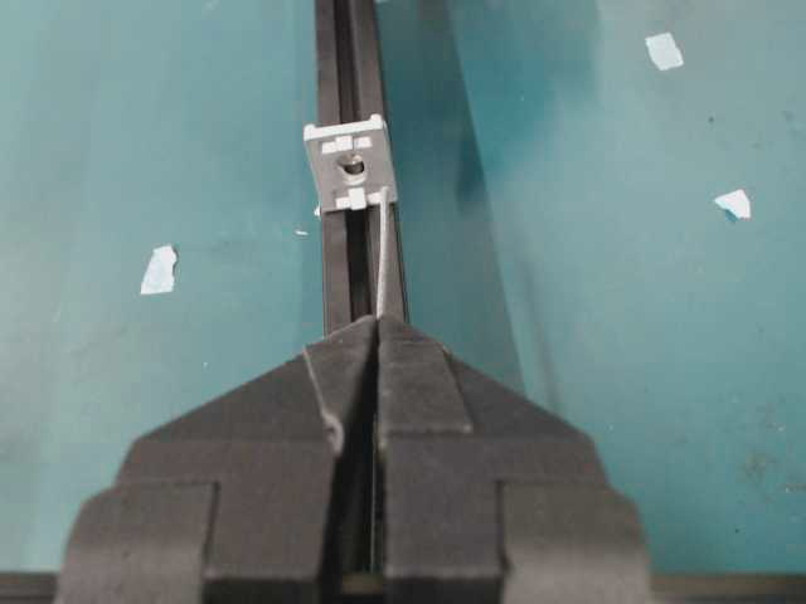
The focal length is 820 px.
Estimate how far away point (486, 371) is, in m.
0.225
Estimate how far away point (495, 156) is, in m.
0.269
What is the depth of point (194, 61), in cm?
31.4
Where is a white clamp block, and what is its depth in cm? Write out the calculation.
Position in the image: (348, 154)
Edge pixels: (313, 170), (391, 157)
Span in pixels = sqrt((391 - 313)**2 + (170 - 157)**2) = 79 px
Real span ~ 1.9 cm
Depth = focal length * real span / span in pixels = 820 * 1.9 / 79 = 19.7 cm
